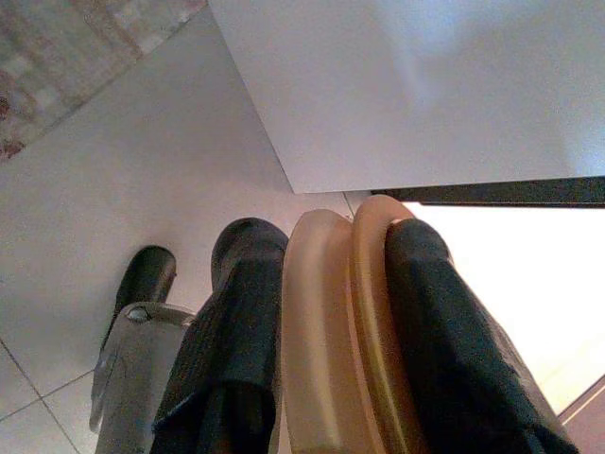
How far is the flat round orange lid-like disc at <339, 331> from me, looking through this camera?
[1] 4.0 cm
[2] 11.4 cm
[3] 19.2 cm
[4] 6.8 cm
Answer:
4
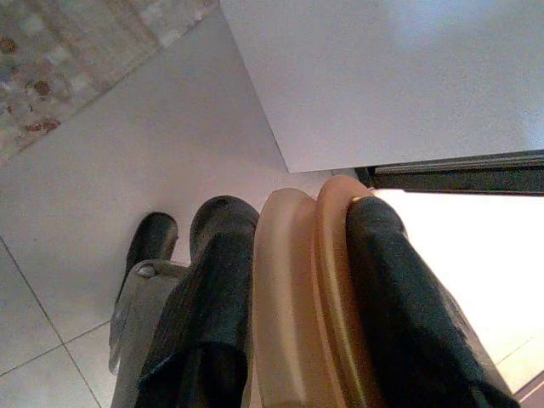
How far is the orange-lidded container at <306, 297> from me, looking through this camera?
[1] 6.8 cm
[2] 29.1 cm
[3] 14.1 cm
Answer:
1
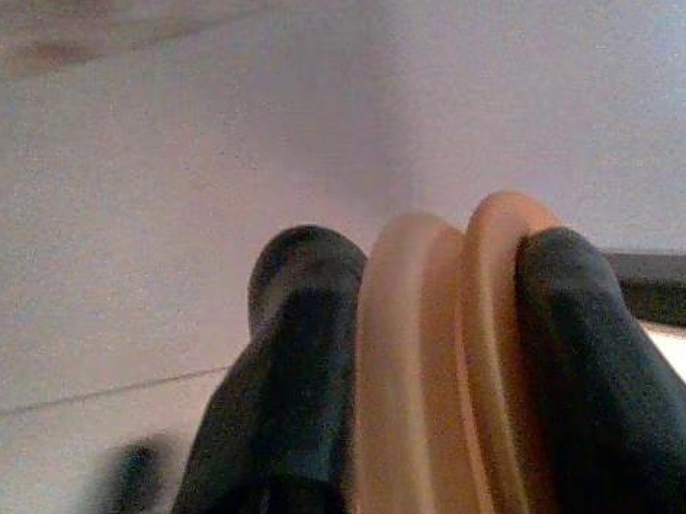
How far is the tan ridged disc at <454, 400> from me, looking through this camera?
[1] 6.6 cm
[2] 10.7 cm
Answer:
1
